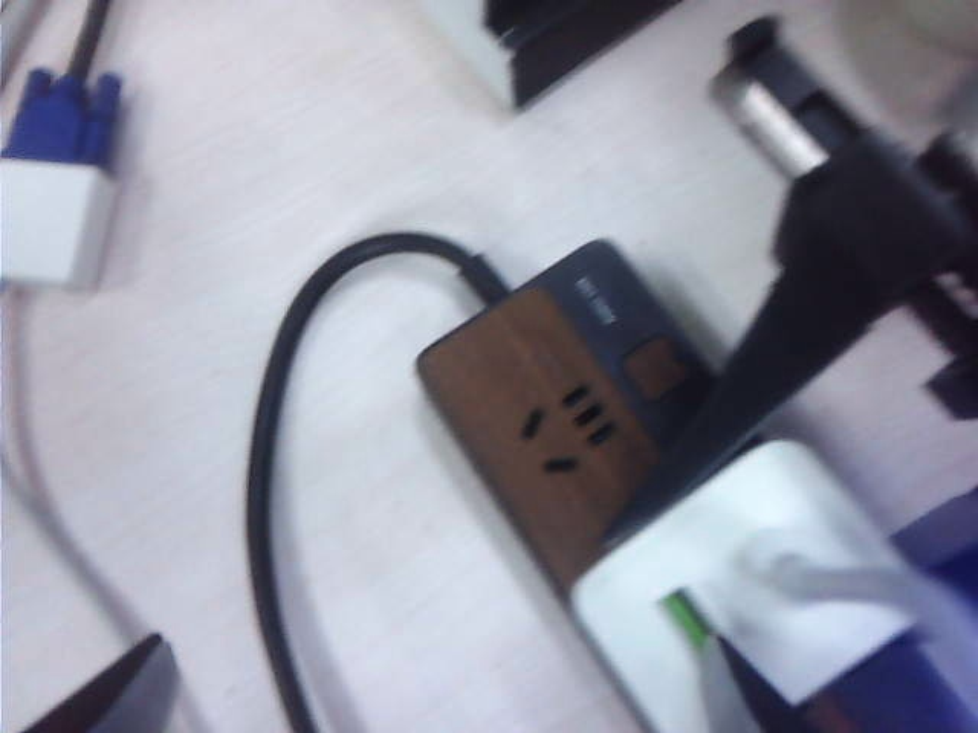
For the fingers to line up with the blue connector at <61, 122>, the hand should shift 14.0cm left.
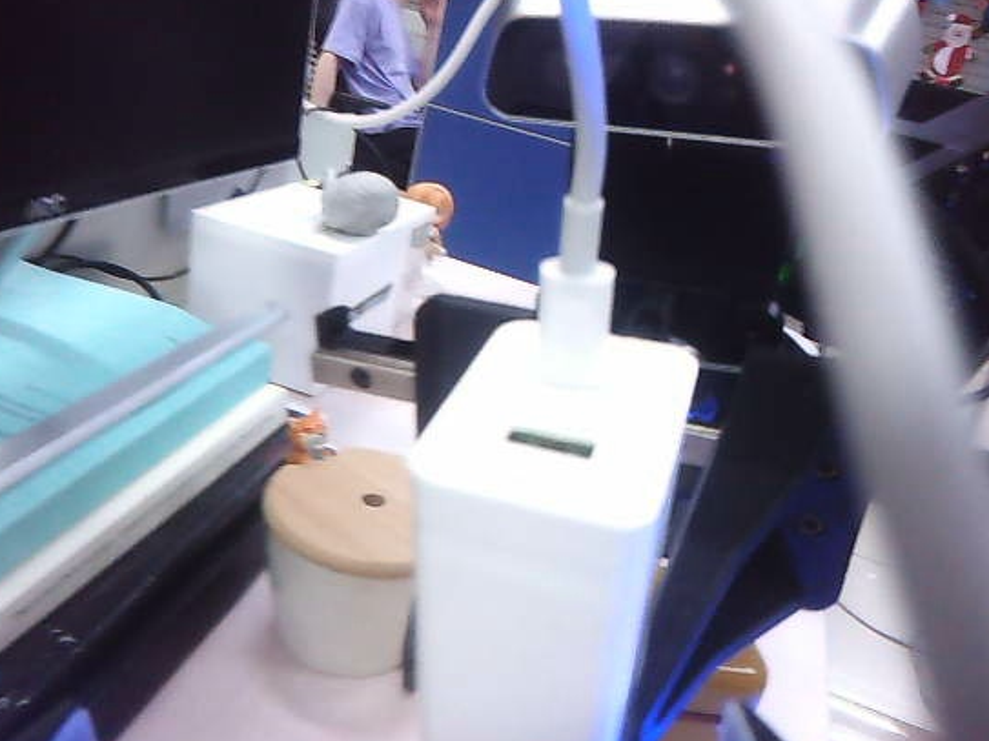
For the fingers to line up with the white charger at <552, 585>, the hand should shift 1.8cm right.
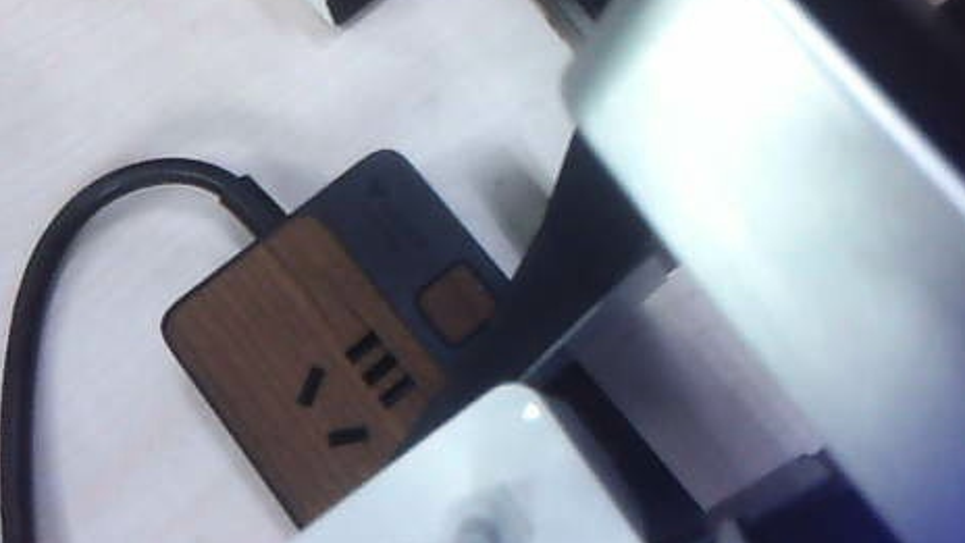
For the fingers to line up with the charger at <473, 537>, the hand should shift 1.3cm right.
